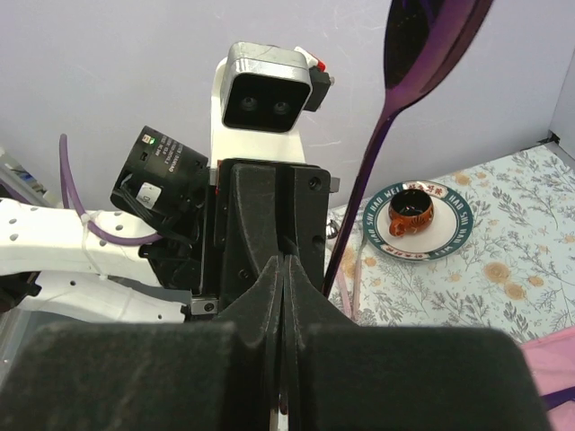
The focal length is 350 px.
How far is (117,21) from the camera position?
1.613ft

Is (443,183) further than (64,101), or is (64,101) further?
(443,183)

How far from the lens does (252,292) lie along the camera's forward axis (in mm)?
100

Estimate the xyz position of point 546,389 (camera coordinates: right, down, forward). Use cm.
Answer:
(34.4, 22.6, 46.4)

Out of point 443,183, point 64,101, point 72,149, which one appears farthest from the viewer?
point 443,183

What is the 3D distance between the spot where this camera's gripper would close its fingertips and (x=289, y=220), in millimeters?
44

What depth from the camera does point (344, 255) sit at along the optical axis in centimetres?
68.7

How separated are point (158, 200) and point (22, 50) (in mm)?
438

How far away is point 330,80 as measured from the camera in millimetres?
194

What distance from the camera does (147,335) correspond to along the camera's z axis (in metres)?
0.03

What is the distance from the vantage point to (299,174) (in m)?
0.19

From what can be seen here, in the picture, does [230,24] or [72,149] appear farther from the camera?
[72,149]

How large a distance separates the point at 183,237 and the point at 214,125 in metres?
0.11

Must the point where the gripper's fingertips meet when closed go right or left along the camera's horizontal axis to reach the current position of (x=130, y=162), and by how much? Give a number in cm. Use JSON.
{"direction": "left", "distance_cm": 10.7}

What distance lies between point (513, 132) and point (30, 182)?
977 millimetres

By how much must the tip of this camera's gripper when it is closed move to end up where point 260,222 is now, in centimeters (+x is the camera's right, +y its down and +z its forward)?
(-1.3, -1.8, 3.1)

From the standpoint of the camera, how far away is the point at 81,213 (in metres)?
0.34

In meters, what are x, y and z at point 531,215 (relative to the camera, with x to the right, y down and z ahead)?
(0.444, -0.006, 0.637)

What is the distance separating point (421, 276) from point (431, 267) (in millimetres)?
25

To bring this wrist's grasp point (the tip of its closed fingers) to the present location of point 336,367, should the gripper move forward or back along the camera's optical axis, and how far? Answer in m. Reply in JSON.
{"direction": "back", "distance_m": 0.118}

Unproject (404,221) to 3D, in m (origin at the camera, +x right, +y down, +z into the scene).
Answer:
(0.211, 0.003, 0.637)

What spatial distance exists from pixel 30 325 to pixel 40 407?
0.99 m

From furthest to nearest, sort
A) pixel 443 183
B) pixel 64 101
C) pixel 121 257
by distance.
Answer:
pixel 443 183 > pixel 64 101 > pixel 121 257

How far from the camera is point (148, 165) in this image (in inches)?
9.71

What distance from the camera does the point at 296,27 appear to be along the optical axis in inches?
20.87

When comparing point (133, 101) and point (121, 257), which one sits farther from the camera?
point (133, 101)

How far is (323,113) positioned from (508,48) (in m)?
0.34
